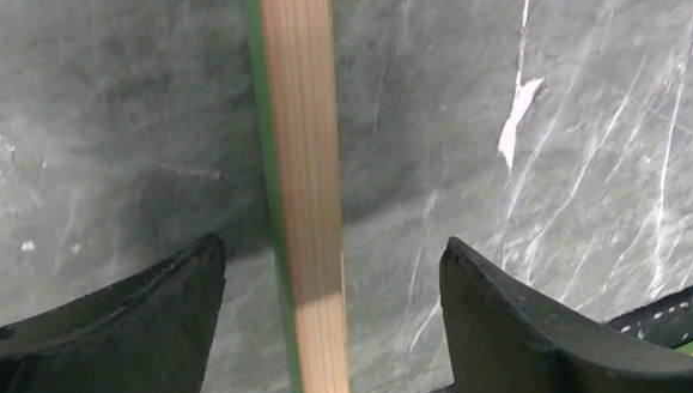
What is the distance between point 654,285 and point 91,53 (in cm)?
26.7

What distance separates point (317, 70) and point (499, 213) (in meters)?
0.100

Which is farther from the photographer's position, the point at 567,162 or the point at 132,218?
the point at 567,162

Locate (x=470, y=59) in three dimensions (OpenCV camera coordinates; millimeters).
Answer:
(38, -42, 156)

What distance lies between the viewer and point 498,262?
0.205m

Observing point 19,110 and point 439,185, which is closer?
point 19,110

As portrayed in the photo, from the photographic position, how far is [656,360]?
64 millimetres

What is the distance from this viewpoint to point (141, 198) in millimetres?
138

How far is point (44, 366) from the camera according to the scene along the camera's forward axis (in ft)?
0.209

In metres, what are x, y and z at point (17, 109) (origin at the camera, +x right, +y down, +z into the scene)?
(-0.075, -0.020, 0.117)

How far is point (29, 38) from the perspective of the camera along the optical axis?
0.366ft

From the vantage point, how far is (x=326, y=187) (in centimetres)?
13.9

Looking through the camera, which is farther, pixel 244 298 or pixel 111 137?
pixel 244 298

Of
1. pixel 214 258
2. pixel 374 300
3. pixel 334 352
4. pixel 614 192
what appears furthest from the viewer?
pixel 614 192

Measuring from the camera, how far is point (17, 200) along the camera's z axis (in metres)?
0.126

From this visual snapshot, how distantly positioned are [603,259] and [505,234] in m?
0.065

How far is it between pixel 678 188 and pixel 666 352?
19.0cm

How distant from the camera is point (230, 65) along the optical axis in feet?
0.427

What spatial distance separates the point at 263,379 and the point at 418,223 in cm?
7.8

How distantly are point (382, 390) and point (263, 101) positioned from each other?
0.449 ft

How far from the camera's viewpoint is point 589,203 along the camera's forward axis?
20.9 cm

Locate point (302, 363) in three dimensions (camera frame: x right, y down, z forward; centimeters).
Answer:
(-1.4, 5.2, 16.1)

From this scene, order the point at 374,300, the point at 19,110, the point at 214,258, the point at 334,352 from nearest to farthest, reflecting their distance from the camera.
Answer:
1. the point at 19,110
2. the point at 214,258
3. the point at 334,352
4. the point at 374,300
